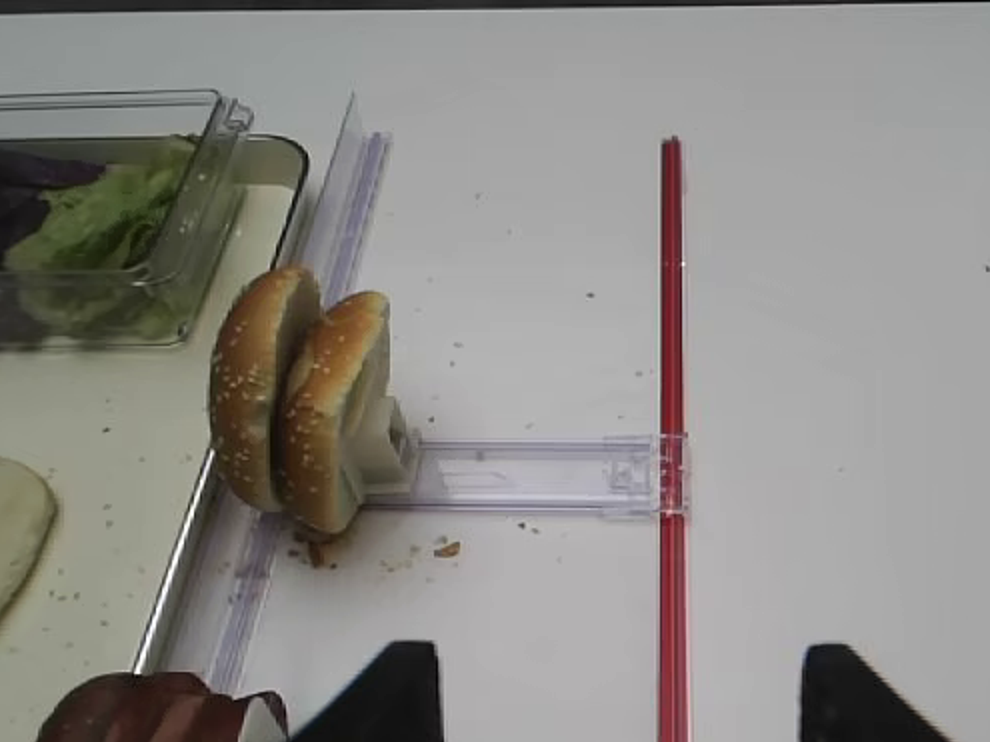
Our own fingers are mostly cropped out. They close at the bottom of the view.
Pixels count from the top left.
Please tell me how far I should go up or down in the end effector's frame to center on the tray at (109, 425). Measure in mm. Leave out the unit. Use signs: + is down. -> 70
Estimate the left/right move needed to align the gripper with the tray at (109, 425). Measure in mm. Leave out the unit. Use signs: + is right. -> -217
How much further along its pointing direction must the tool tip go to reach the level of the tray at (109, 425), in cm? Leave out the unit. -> 29.6
